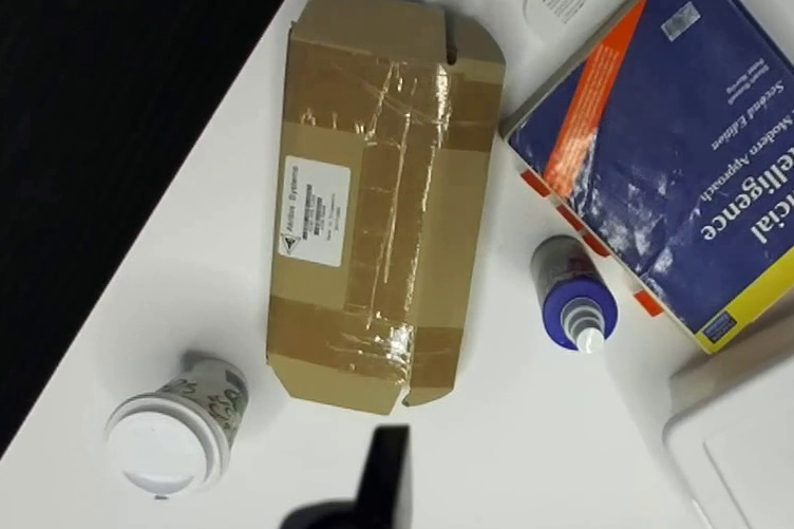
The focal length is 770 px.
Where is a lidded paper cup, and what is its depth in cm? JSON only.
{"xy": [183, 427], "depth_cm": 55.9}
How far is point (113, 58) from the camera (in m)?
1.320
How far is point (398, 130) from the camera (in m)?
0.549
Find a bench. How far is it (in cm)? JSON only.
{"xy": [529, 470], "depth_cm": 71.1}
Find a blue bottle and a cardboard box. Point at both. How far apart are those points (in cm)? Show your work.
Blue bottle: at (570, 290), depth: about 50.8 cm
Cardboard box: at (386, 226), depth: about 57.2 cm
Difference across the image: about 13.8 cm
Depth difference = 57.2 - 50.8 = 6.4 cm
Straight-line distance = sqrt(difference across the image^2 + depth difference^2) = sqrt(13.8^2 + 6.4^2) = 15.2 cm
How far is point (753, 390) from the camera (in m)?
0.572
